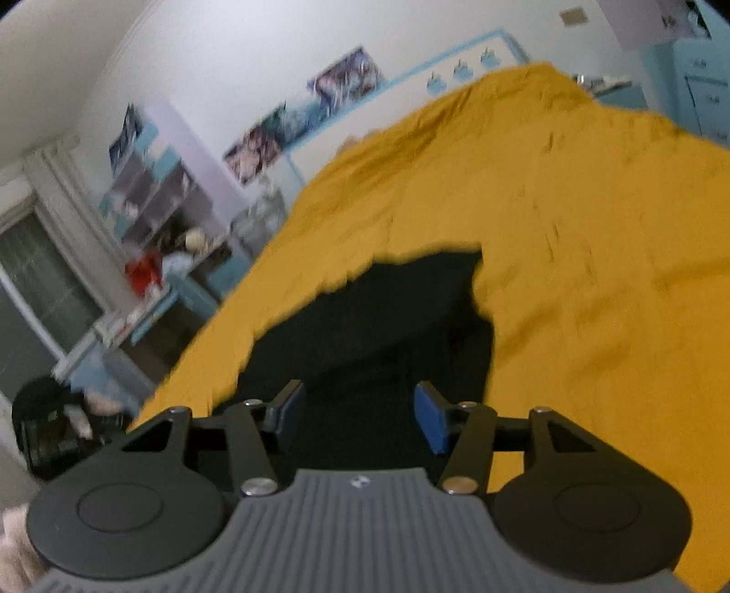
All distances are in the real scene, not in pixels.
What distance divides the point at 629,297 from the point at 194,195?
2675mm

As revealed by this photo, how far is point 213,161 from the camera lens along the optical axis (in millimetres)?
2277

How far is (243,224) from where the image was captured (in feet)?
6.918

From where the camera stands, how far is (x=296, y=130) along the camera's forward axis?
79.18 inches

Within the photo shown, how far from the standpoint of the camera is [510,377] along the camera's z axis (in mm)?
308

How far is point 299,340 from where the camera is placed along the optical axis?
67.6 centimetres

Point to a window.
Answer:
(37,283)

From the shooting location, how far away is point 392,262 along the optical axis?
0.705 m

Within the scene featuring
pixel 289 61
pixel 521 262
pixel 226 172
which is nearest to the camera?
pixel 521 262

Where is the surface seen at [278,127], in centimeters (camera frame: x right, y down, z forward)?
(-56.1, -124.4, 202.5)

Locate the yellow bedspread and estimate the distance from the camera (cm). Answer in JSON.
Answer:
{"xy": [593, 228], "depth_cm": 39.4}

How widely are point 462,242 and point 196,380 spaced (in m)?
0.773

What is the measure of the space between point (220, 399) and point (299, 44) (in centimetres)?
210.3

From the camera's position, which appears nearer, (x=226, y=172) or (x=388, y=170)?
(x=388, y=170)

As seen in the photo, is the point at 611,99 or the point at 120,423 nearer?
the point at 611,99

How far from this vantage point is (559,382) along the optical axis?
0.859 ft

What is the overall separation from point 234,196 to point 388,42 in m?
1.567

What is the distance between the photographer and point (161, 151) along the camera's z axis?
1.996m

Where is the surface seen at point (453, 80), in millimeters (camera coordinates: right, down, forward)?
(514, -1297, 1549)
